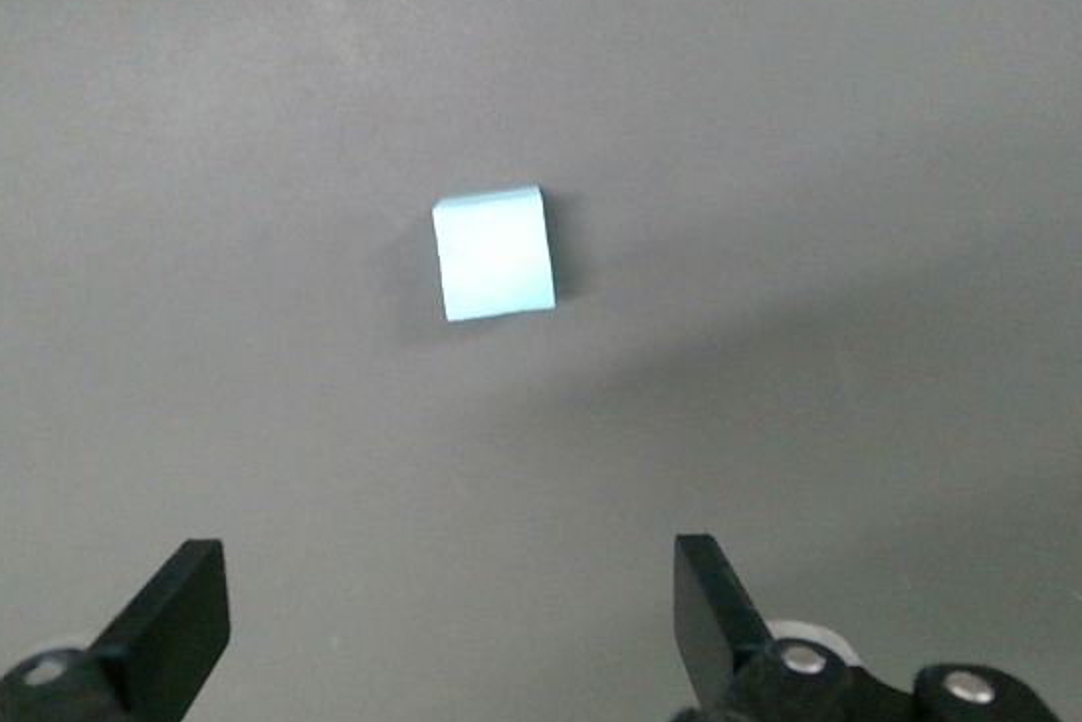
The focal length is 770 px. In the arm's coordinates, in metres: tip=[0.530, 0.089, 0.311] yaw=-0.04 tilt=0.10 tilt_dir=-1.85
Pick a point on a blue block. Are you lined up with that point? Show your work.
Blue block: pixel (492, 237)
Going straight down, the gripper lands at: (496, 305)
Error right in the picture: about 0.000 m
Error up in the picture: about 0.049 m
Picture right, in the arm's axes = (cos(yaw), sin(yaw)) = (cos(-0.04), sin(-0.04)) = (0.999, -0.040)
Picture up, in the arm's axes = (-sin(yaw), cos(yaw)) = (0.040, 0.999)
Move = error right * picture right + error up * picture up = 0.000 * (0.999, -0.040) + 0.049 * (0.040, 0.999) = (0.002, 0.049) m
Goal = tip + move = (0.530, 0.089) + (0.002, 0.049) = (0.532, 0.138) m
Distance to move = sqrt(0.002^2 + 0.049^2) = 0.049 m
Lined up (within 0.02 m)? 0.049 >= 0.02, so no
